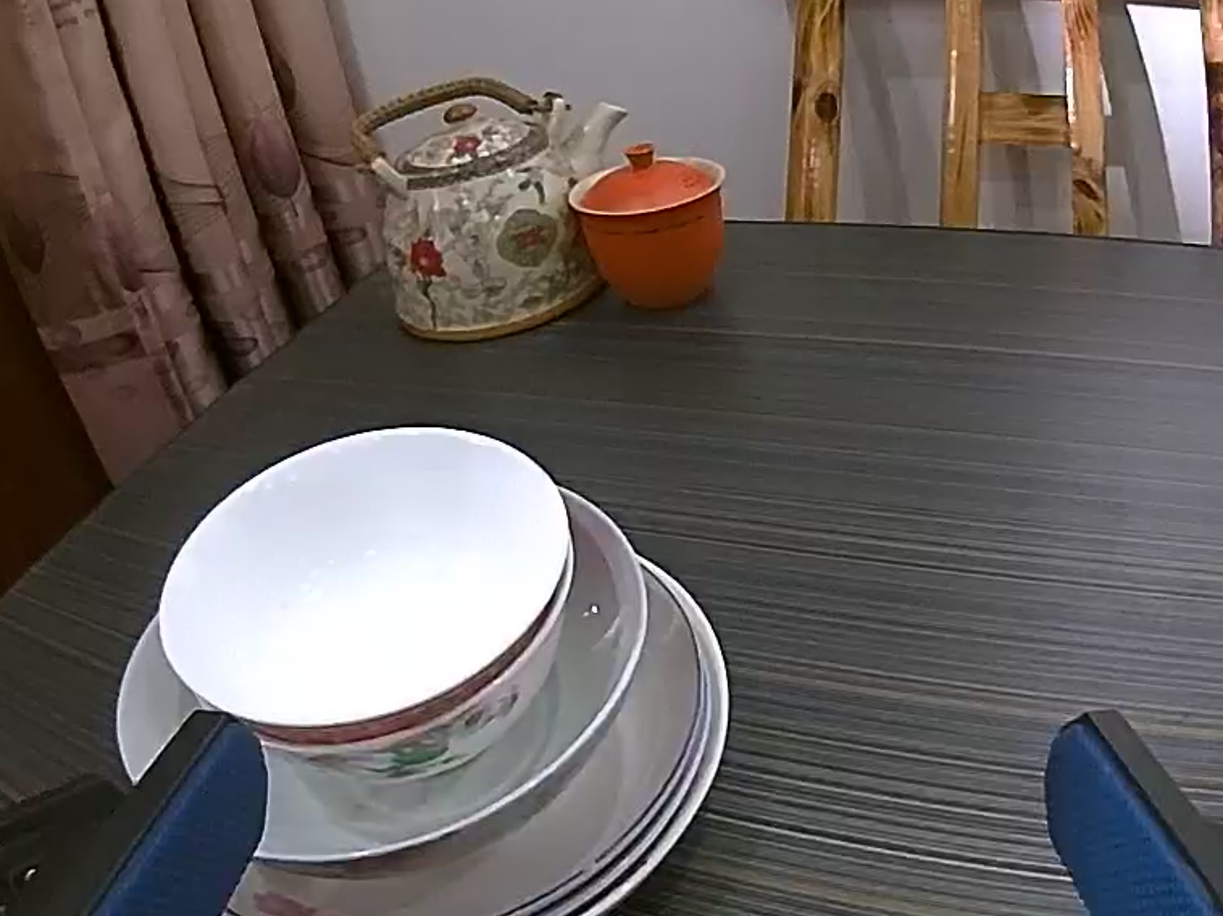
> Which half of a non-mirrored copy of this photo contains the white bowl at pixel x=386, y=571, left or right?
Left
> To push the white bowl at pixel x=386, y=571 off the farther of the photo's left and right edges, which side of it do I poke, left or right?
Left
